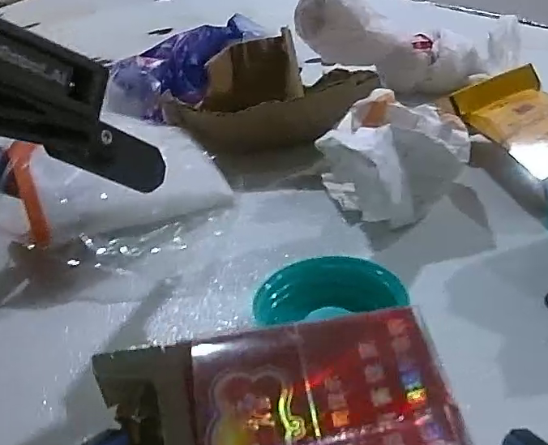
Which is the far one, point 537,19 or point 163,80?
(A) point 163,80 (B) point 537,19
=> B
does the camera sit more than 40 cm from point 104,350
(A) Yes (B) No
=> B
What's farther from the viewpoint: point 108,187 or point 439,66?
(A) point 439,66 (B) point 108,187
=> A
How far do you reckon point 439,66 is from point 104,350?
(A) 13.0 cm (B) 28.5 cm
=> B
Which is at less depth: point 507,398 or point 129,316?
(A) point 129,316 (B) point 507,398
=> B
